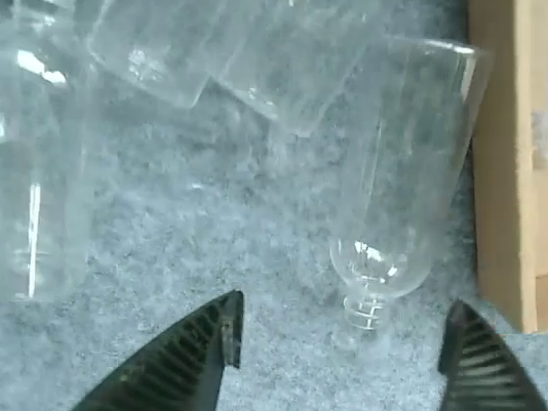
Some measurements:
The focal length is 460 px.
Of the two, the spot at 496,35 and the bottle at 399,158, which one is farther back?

The bottle at 399,158

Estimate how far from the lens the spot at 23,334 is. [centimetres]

About 21.8 cm

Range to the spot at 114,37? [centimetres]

About 18.2 cm

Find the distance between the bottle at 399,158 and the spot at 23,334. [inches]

About 7.5 in

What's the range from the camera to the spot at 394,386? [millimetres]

About 226 mm

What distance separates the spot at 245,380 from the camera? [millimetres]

About 225 mm

